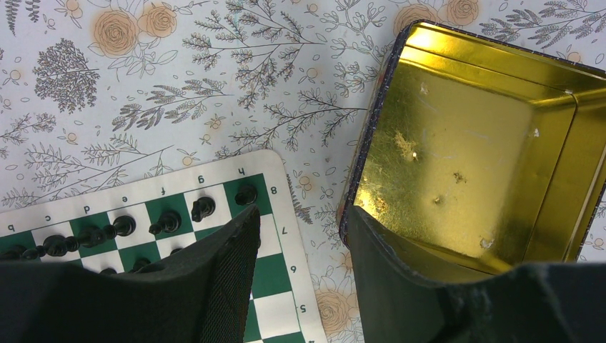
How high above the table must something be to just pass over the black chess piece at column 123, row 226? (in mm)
Its top is 29 mm up.
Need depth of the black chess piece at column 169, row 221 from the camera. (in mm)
About 268 mm.
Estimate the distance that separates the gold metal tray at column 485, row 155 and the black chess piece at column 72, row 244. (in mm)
I get 357 mm.
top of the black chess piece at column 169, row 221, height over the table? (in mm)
It reaches 34 mm.
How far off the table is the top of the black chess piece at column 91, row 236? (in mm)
Its top is 40 mm up.
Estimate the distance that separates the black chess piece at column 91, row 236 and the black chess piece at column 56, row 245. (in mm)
Looks like 38 mm.
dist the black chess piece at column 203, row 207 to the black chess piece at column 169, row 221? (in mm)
Best guess: 35 mm.
